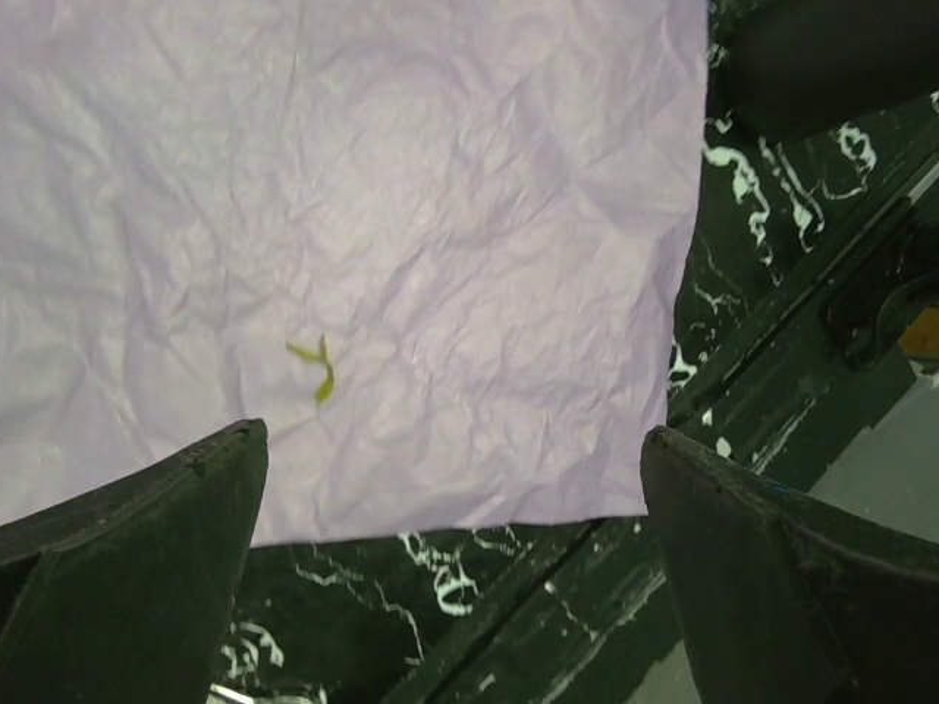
| L/R offset from the fingertips to the small green scrap | 0.084 meters left |
| the small green scrap depth along approach from the fingertips | 0.158 meters |
